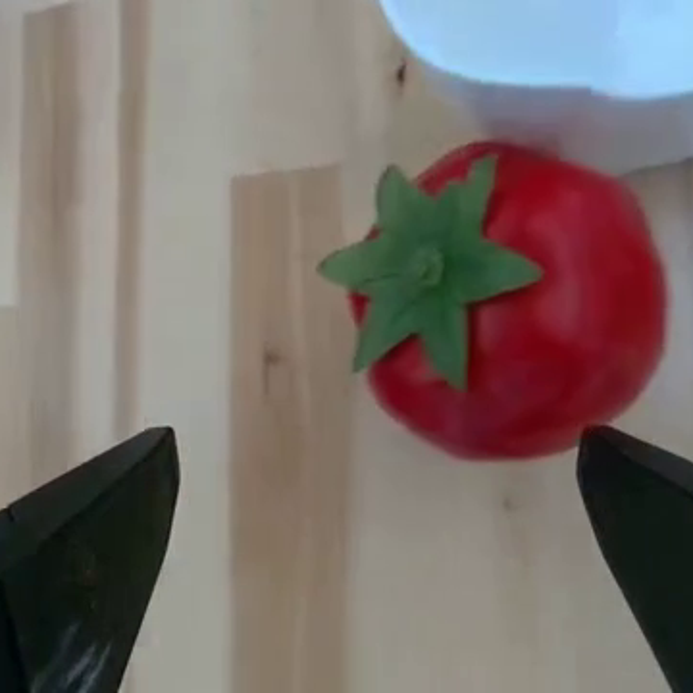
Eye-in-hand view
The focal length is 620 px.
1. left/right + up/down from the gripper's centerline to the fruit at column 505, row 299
0.9 in right, then 1.0 in up
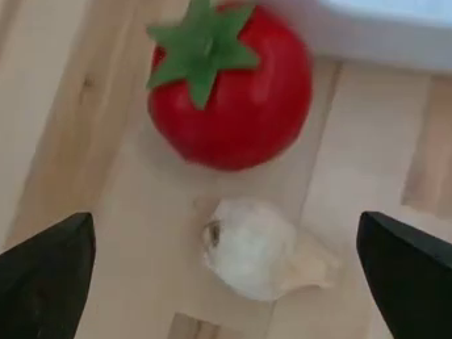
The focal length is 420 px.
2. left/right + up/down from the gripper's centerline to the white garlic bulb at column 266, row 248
0.8 in right, then 1.4 in down
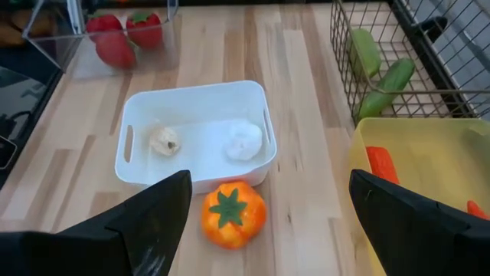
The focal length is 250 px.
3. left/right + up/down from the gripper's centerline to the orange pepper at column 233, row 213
1.0 in left, then 4.8 in down
